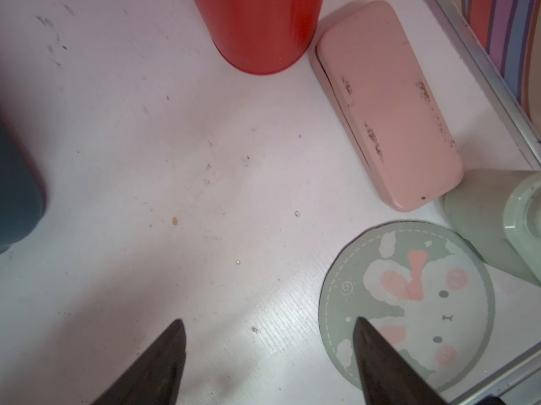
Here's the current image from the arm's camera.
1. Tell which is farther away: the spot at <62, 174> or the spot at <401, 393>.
spot at <62, 174>
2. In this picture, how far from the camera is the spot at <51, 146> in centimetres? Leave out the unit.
23.6
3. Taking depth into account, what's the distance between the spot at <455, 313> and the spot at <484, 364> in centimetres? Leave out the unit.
6.3
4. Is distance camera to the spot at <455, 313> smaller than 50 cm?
Yep.
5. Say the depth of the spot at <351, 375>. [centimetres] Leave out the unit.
24.3
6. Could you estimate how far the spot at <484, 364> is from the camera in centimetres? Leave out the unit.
24.0
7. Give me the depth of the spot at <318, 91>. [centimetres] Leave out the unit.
22.4
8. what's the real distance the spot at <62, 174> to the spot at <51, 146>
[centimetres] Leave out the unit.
2.8
